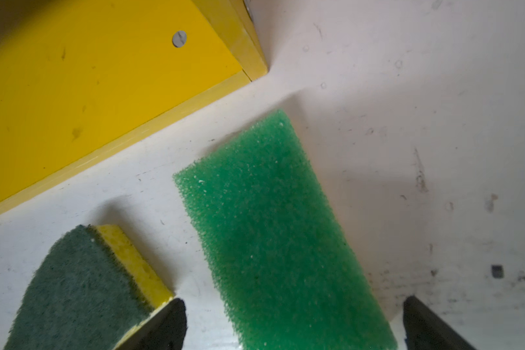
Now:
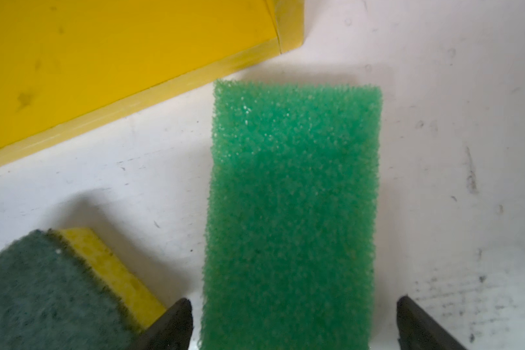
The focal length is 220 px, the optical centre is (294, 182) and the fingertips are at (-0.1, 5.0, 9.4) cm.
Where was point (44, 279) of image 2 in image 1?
[84, 260]
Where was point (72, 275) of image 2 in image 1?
[101, 258]
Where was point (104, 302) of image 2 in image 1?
[120, 278]
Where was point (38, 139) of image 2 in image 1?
[85, 160]
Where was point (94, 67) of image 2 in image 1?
[118, 106]
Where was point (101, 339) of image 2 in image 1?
[117, 304]
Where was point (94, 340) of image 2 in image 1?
[113, 305]
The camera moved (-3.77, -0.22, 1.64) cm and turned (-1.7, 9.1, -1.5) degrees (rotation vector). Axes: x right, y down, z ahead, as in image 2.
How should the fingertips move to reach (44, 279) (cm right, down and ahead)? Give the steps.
Match in image 1: (84, 260)
Lens distortion: small
Corrected for the turn = (84, 260) rotated by (1.7, -9.1, 1.5) degrees = (5, 260)
Parallax in x = 5 - 44 = -39 px
Pixels from centre = 5 - 294 = -289 px
Depth = (focal length × move right - pixels from centre × move ahead) / parallax = (220 × (-3.77) - (-289) × 1.64) / (-39) = (-829.4 - (-473.96)) / (-39) = -355.44 / (-39) = 9.1 cm
Right of the camera ≈ -10.4 cm
Down from the camera ≈ 3.8 cm
From the fingertips = (right, down, depth) - fingertips = (-10.4, 3.8, 9.1) - (-0.1, 5.0, 9.4) = (-10.3, -1.2, -0.3) cm
Between the fingers? no
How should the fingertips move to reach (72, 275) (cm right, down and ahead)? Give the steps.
Match in image 1: (101, 258)
Lens distortion: small
Corrected for the turn = (101, 258) rotated by (1.7, -9.1, 1.5) degrees = (29, 257)
Parallax in x = 29 - 72 = -43 px
Pixels from centre = 29 - 294 = -265 px
Depth = (focal length × move right - pixels from centre × move ahead) / parallax = (220 × (-3.77) - (-265) × 1.64) / (-43) = (-829.4 - (-434.6)) / (-43) = -394.8 / (-43) = 9.2 cm
Right of the camera ≈ -9.3 cm
Down from the camera ≈ 3.6 cm
From the fingertips = (right, down, depth) - fingertips = (-9.3, 3.6, 9.2) - (-0.1, 5.0, 9.4) = (-9.2, -1.4, -0.2) cm
Between the fingers? no
